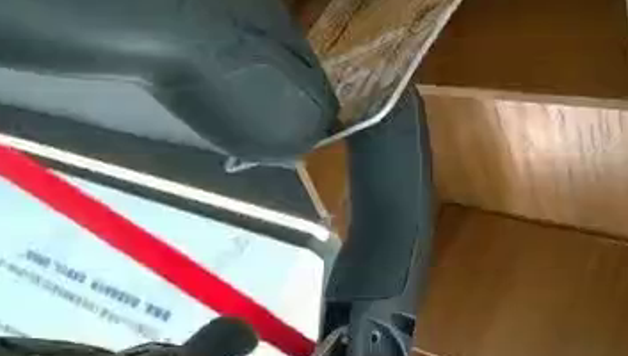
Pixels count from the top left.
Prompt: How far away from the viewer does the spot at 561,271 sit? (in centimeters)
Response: 25.0 cm

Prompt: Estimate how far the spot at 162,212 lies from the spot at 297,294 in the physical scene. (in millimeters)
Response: 966 mm

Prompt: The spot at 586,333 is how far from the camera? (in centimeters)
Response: 23.5 cm

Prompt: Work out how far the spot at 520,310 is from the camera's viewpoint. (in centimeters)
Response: 25.0 cm

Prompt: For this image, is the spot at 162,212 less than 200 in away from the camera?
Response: Yes

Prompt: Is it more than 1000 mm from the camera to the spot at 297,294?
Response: Yes

